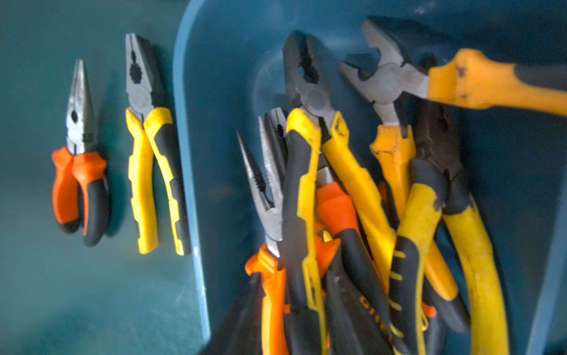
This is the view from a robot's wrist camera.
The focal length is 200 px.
A string stretched from the point at (169, 216) to the point at (111, 117) would measure 10.5 cm.
A string stretched from the point at (79, 149) to the point at (195, 62) would measure 16.7 cm.
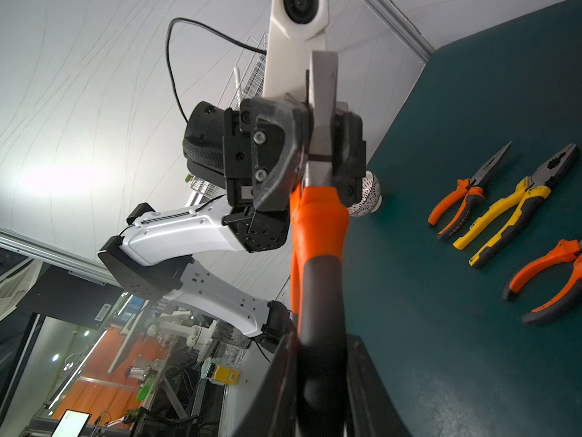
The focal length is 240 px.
A string stretched from the point at (514, 55) to the point at (309, 376) would measure 62.0 cm.
A string stretched from the point at (241, 237) to the point at (324, 19) would measure 24.1 cm.
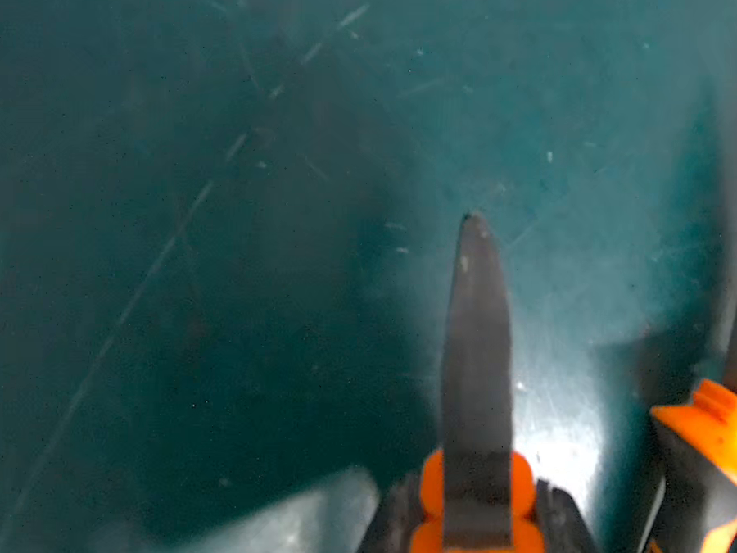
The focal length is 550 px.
A string stretched from the point at (559, 280) to the point at (416, 377) would measure 3.6 cm.
A string stretched from the point at (538, 259) to the point at (344, 47) would measure 5.5 cm.
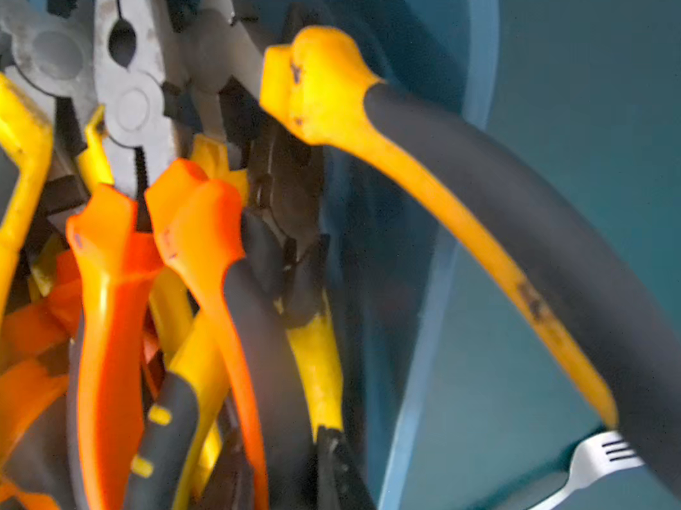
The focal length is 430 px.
A string stretched from the point at (4, 25) to the point at (649, 63) would measure 21.0 cm.
A string stretched from the point at (453, 428) to the point at (113, 496) would measure 15.6 cm.
